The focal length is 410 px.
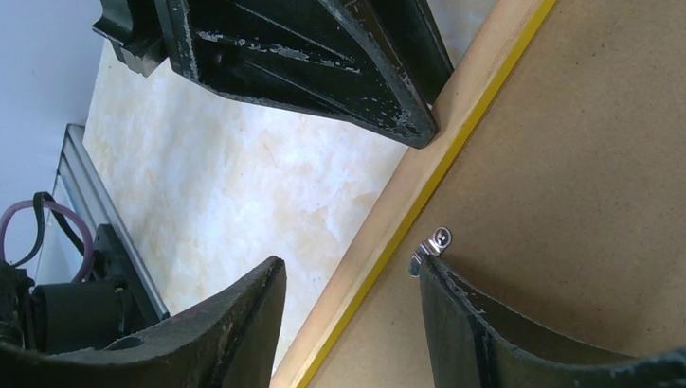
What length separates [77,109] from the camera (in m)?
0.543

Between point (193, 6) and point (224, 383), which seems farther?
point (193, 6)

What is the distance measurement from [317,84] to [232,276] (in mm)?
167

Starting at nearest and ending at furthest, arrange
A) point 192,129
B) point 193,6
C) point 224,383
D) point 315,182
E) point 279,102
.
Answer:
point 224,383 → point 193,6 → point 279,102 → point 315,182 → point 192,129

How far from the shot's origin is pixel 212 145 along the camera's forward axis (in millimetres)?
288

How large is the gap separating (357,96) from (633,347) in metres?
0.107

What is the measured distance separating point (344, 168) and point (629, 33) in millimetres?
122

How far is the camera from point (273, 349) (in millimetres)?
128

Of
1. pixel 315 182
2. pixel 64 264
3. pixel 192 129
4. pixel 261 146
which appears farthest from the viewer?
pixel 64 264

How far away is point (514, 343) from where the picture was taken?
7.1 centimetres

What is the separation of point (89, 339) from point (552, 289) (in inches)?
13.53

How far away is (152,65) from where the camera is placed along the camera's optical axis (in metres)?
0.129

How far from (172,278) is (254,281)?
23.4 cm

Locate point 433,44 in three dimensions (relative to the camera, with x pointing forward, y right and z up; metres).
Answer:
(0.137, 0.031, 0.050)

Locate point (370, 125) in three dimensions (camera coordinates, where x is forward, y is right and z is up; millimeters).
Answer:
(138, 10, 23)

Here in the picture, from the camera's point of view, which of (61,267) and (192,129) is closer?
(192,129)

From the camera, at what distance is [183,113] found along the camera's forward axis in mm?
324

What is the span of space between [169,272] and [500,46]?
0.958 ft

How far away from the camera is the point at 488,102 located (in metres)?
0.136

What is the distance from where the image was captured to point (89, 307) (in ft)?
1.081

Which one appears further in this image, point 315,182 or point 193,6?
point 315,182

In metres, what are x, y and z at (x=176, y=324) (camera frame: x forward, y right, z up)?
(0.087, -0.035, -0.027)

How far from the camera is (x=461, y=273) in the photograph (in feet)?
0.460
